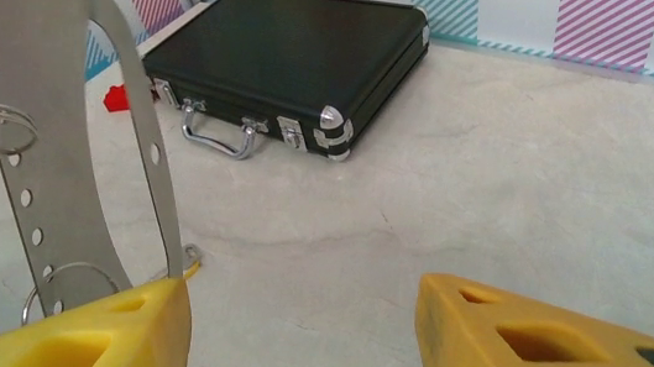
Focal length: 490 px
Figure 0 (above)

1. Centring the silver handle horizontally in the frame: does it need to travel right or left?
Right
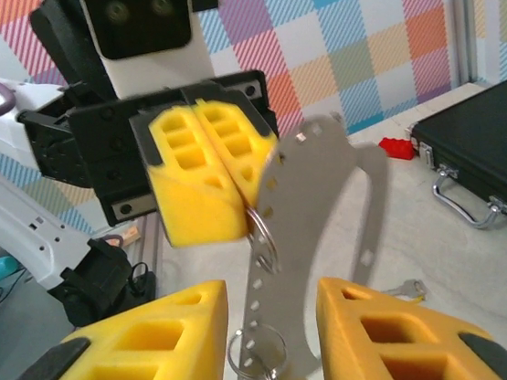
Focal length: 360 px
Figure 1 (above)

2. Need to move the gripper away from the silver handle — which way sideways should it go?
Left
